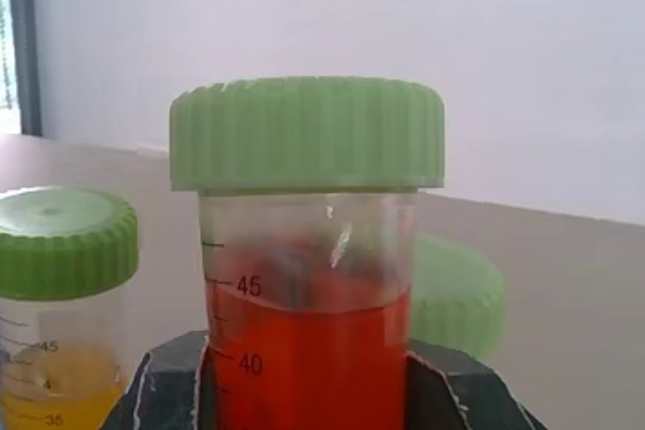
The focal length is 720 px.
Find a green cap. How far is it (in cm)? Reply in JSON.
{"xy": [299, 132], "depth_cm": 7.4}
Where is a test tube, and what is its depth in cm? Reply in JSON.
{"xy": [308, 168], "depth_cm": 7.4}
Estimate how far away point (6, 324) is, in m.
0.141
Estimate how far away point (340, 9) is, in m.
0.783
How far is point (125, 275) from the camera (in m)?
0.139
